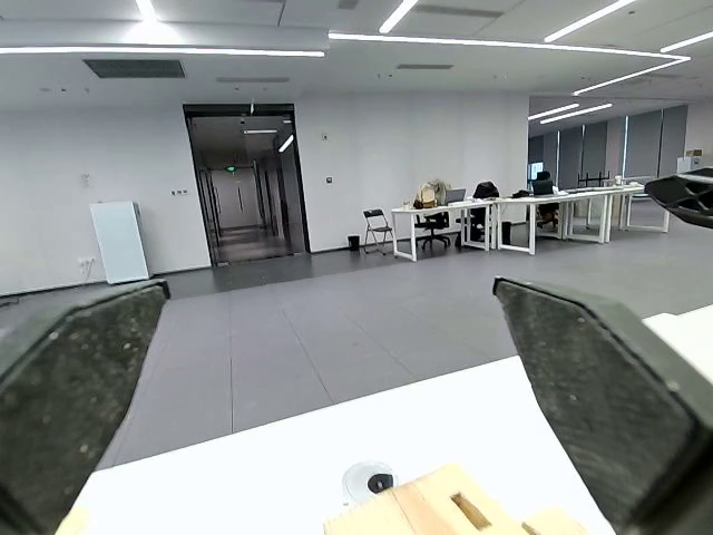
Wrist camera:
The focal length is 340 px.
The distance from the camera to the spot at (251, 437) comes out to 41.6 centimetres.
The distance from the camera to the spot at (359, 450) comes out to 37.7 centimetres.
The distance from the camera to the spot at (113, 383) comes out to 7.2 centimetres.
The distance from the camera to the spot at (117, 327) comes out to 7.4 centimetres.
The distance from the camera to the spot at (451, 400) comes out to 45.0 centimetres.
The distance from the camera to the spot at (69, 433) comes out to 5.8 centimetres.
